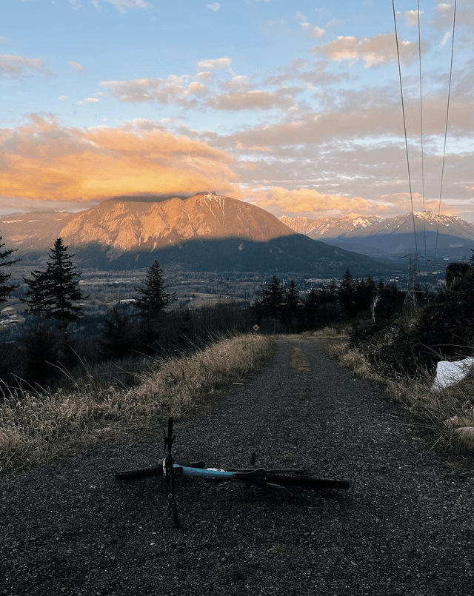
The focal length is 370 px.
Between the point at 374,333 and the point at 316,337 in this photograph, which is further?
the point at 316,337

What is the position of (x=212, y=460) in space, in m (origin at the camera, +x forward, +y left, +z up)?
(4.89, 0.33, -2.14)

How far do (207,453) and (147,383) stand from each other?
12.0 feet

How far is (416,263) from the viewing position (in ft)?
142

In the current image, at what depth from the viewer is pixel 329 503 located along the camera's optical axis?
3.79 metres

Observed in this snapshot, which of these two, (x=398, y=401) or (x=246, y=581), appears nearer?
(x=246, y=581)

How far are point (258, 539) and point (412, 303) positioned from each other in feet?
121

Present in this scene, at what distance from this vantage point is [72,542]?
323 centimetres

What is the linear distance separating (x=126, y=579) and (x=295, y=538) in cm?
141

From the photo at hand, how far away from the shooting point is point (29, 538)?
3295 millimetres

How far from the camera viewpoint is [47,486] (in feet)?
13.9

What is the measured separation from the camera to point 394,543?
3146 millimetres

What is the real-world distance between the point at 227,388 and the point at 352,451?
4.50 m

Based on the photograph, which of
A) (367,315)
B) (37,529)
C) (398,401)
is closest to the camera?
(37,529)

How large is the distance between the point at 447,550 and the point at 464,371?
473 cm

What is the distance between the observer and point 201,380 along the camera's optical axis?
29.5ft

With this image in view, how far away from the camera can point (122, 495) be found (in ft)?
13.1

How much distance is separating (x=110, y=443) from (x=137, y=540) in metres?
2.54

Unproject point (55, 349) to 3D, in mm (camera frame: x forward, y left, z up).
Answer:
(38375, 18790, -5303)

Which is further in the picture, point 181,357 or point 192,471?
point 181,357

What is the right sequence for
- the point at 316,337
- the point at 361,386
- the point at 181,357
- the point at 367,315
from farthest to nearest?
the point at 367,315, the point at 316,337, the point at 181,357, the point at 361,386

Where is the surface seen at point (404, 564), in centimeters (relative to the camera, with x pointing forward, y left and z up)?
(289, -131, -208)

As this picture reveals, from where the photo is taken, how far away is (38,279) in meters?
42.2
